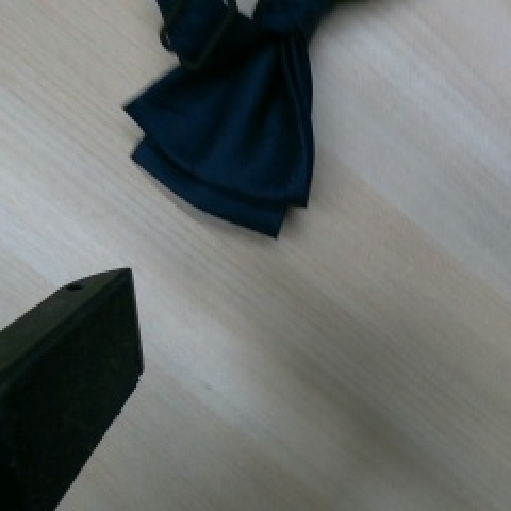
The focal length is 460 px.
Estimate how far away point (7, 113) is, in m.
0.134
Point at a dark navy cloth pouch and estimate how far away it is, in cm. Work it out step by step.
Location: (222, 116)
Opposite edges: (136, 100), (309, 119)
Size in the image = sqrt((309 - 136)**2 + (119 - 100)**2) = 174 px
Actual size ~ 4.7 cm
Distance = focal length * actual size / size in the image = 460 * 4.7 / 174 = 12.4 cm
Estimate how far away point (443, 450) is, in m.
0.145
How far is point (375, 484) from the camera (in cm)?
14.5
